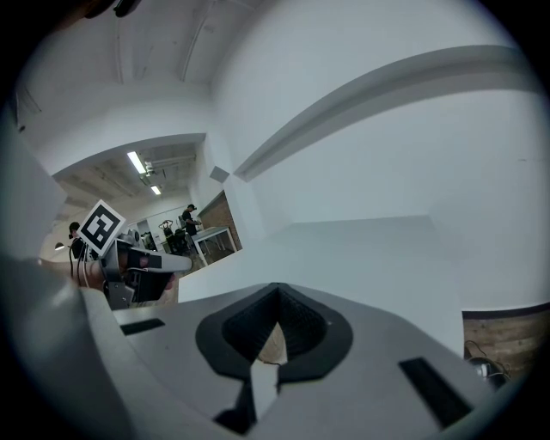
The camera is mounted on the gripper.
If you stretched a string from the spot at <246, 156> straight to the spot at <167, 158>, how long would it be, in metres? 3.11 meters
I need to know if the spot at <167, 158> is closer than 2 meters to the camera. no
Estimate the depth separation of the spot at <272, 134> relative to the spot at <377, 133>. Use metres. 0.36 meters
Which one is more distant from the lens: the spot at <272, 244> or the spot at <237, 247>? the spot at <237, 247>
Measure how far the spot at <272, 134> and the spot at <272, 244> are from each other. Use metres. 0.82 meters
